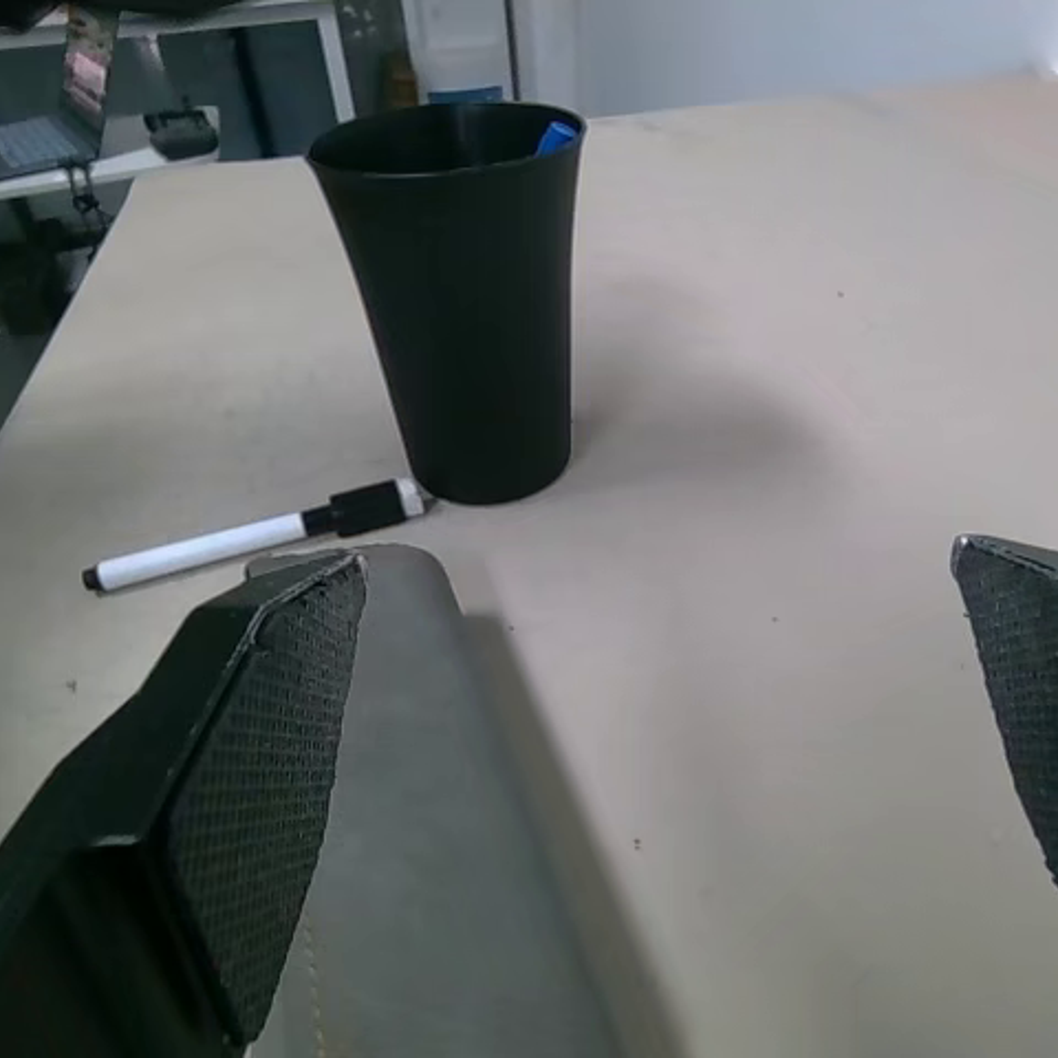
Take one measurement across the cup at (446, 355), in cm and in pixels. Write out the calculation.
Actual span ~ 12.9 cm
Edges: (446, 104), (446, 499)
Apparent span = 499 - 104 = 395 px
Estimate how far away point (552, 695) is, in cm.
23.4
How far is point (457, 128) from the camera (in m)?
0.281
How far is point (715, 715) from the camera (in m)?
0.226
